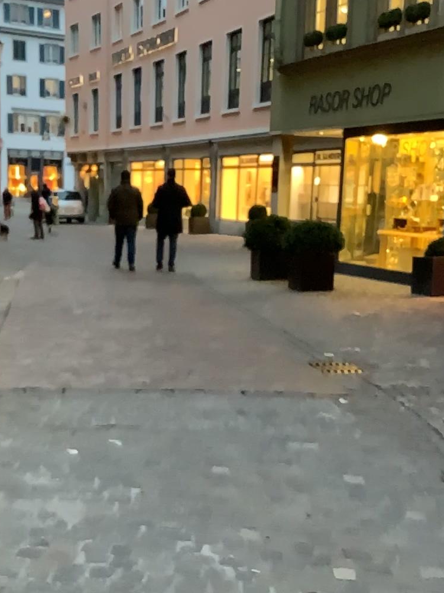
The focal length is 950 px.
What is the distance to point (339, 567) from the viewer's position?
334cm

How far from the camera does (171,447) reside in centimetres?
471

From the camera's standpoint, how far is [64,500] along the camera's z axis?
3.85 meters

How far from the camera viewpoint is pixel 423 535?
3720mm

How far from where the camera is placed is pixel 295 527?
3721 millimetres

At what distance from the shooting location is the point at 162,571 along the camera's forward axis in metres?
3.19

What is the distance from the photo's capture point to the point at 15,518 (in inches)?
142

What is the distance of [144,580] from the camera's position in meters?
3.11
